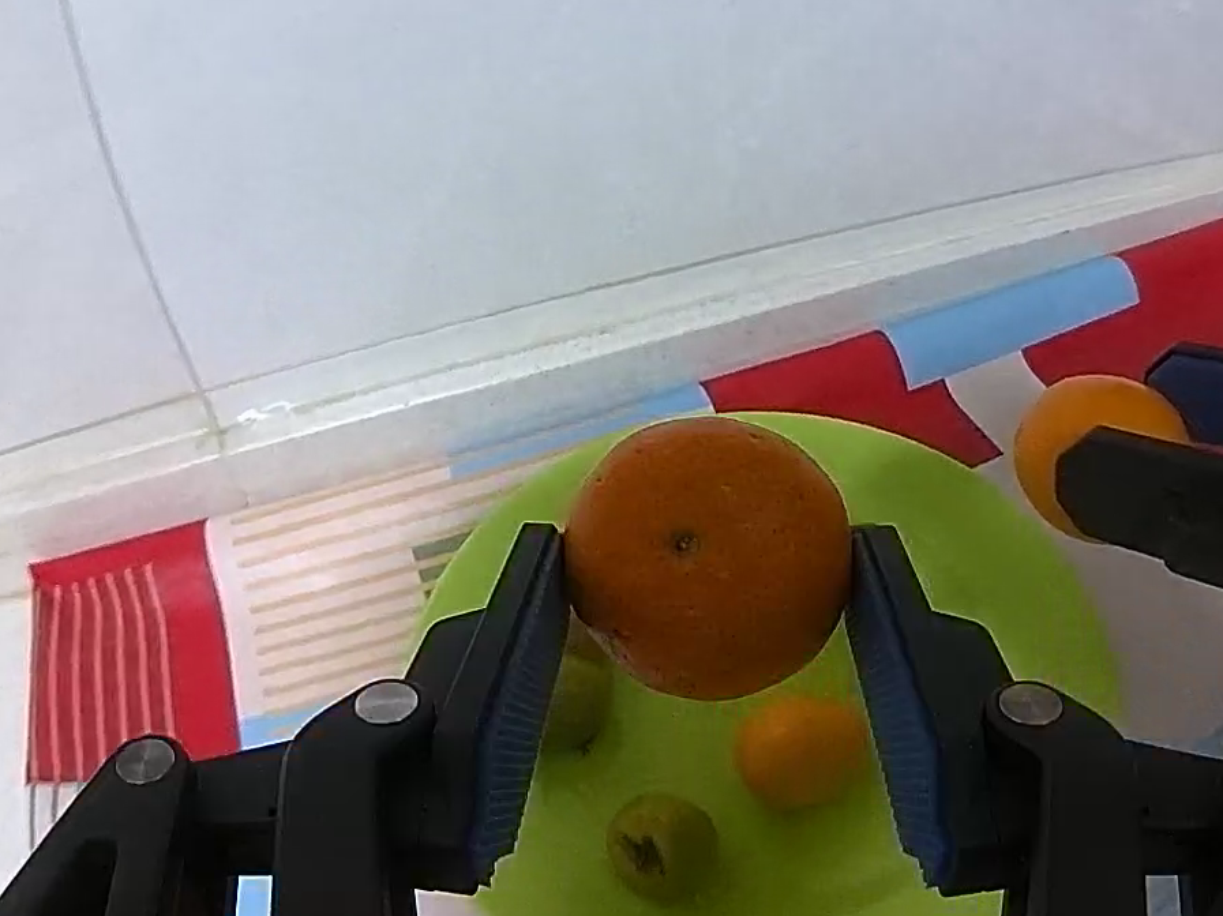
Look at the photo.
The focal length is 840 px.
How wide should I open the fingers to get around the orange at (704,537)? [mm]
37 millimetres
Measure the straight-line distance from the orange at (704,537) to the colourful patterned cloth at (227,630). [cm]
23.6 centimetres
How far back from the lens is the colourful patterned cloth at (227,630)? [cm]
24.5 centimetres
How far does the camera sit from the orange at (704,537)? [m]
0.099 metres
